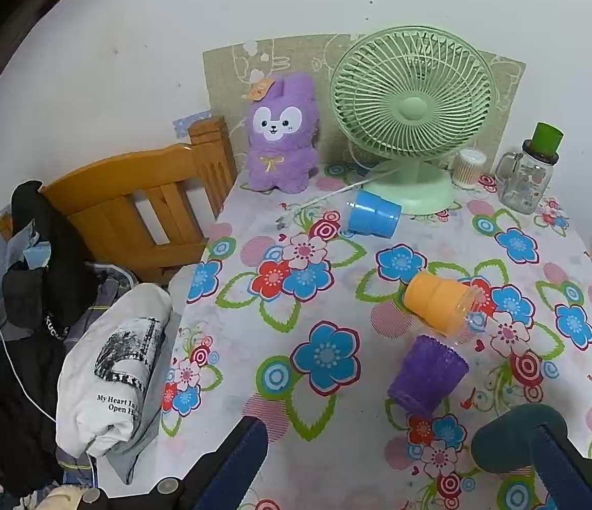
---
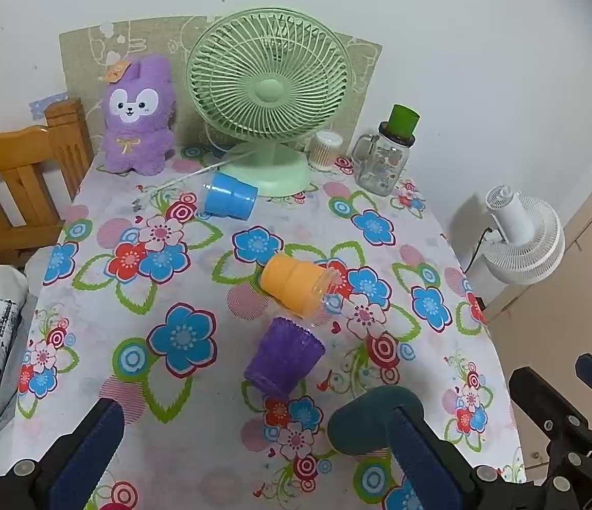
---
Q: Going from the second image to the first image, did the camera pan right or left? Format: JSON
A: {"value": "left"}
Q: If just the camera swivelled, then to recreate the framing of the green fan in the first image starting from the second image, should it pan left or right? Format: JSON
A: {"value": "left"}
